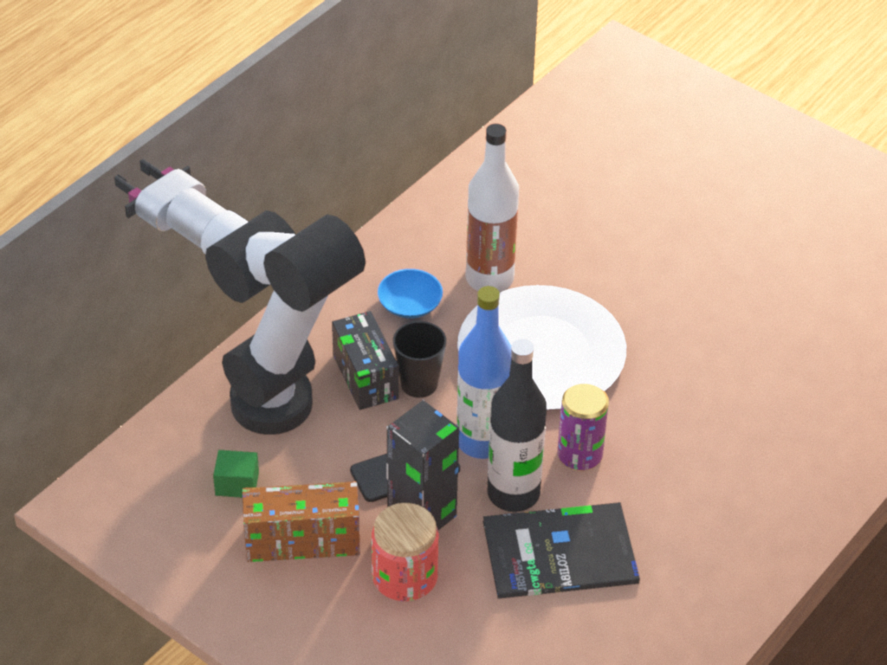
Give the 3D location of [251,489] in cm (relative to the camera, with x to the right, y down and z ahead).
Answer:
(-26.2, 21.4, 284.1)

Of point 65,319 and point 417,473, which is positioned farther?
point 65,319

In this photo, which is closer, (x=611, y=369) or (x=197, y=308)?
(x=611, y=369)

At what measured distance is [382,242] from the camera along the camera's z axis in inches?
129.93

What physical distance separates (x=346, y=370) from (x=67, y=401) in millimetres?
459

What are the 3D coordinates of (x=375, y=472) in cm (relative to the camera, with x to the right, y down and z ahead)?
(-9.7, 19.9, 296.8)

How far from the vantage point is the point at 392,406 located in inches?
120.65

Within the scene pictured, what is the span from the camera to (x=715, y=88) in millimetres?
3571

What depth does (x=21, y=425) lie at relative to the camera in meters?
3.13

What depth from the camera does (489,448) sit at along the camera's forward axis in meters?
2.88

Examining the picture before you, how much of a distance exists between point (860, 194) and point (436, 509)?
98.6cm

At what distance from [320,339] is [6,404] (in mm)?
476

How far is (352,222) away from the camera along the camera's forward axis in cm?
365.2

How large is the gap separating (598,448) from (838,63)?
2.33 meters

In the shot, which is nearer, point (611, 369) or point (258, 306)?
point (611, 369)

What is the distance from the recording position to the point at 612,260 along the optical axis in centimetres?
328.1

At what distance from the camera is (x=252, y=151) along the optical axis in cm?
328.5
